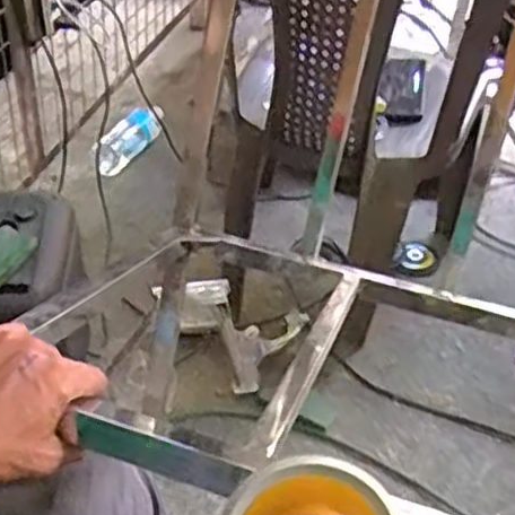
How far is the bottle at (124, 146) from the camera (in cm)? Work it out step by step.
Opposite edges: (96, 169), (160, 110)
Real span ≈ 19.9 cm
Span in the image = √((160 - 96)² + (169 - 110)²) = 87 px
Focal length ≈ 810 px
Depth = focal length · real span / span in the image = 810 · 19.9 / 87 = 185.3 cm
